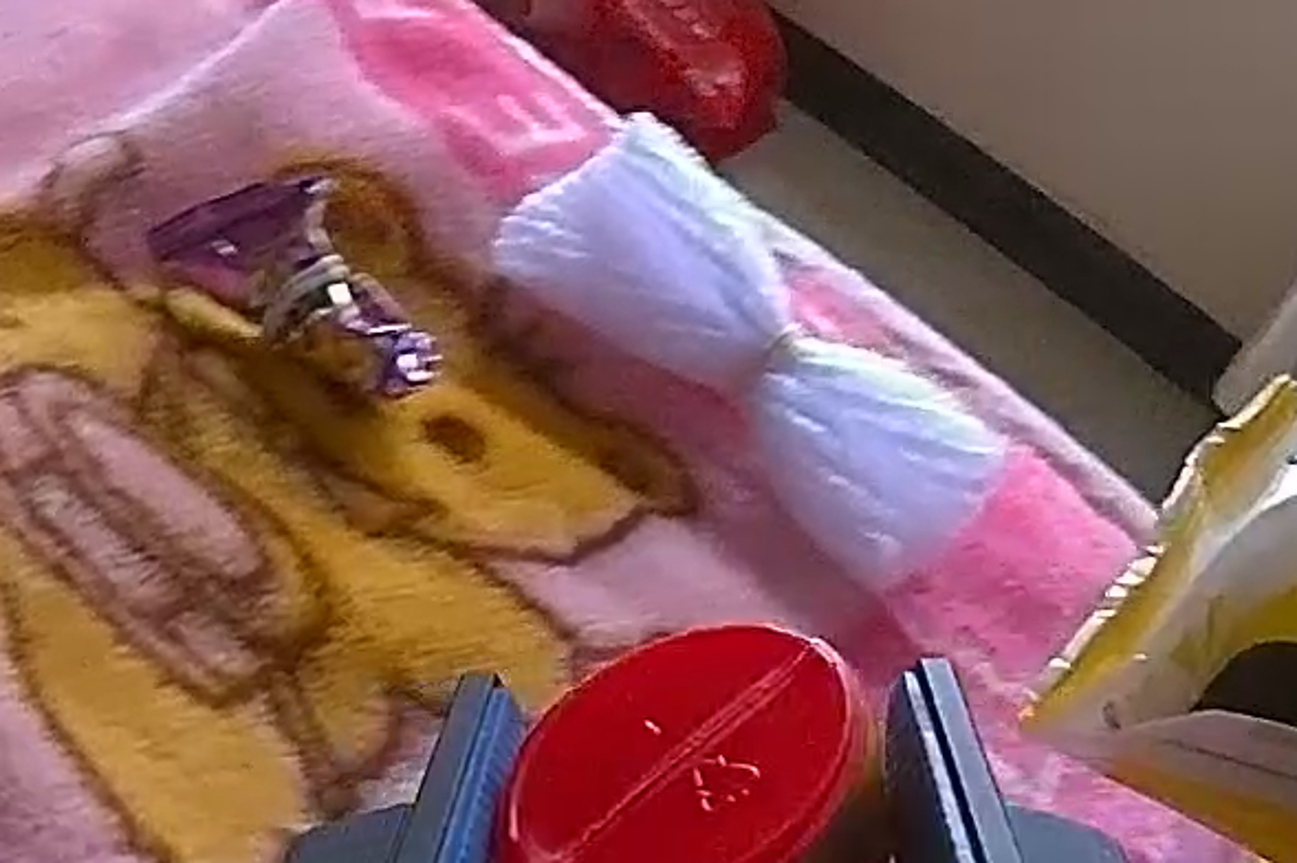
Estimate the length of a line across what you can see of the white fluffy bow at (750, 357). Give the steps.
Real span ≈ 15.0 cm
Edges: (560, 179), (947, 542)
Apparent span = sqrt((947 - 560)^2 + (542 - 179)^2) = 531 px
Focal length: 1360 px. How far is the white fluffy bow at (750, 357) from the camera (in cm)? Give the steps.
Distance from the camera = focal length * real span / apparent span = 1360 * 15.0 / 531 = 38.4 cm
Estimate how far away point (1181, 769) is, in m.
0.177
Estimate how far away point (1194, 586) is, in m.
0.176
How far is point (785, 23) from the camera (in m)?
1.722
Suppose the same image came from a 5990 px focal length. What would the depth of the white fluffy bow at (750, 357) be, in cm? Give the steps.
Distance from the camera = focal length * real span / apparent span = 5990 * 15.0 / 531 = 169.2 cm
